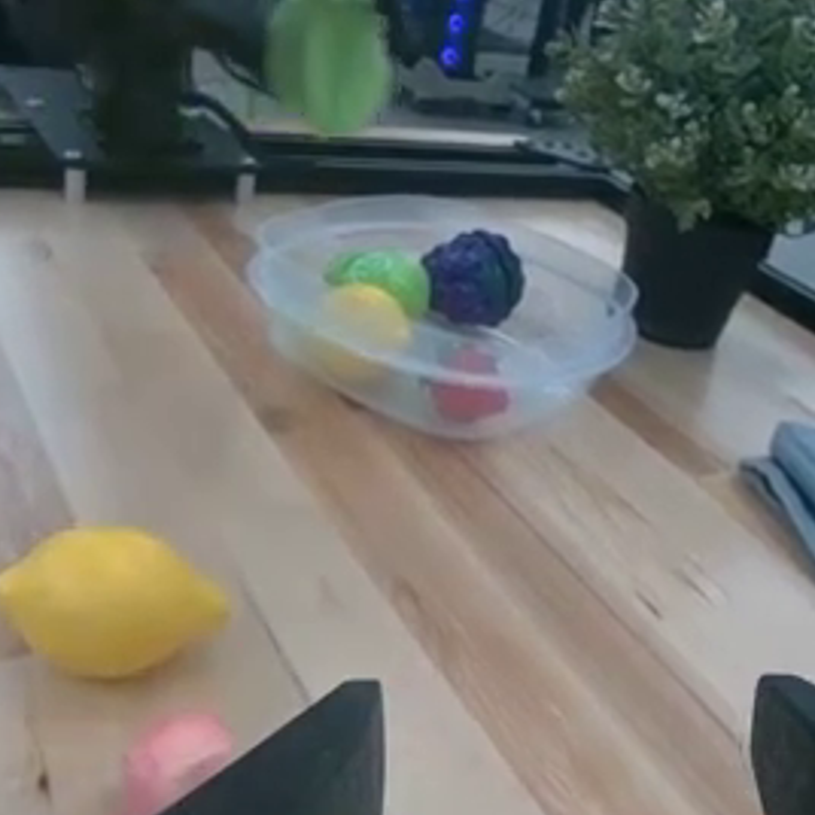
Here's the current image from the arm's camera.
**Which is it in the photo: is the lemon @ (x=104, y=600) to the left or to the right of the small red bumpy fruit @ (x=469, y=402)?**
left

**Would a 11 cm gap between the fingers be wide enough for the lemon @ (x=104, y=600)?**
yep

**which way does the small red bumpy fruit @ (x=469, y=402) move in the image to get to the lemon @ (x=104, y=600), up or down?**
down

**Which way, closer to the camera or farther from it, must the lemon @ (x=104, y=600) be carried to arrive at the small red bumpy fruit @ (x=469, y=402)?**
farther

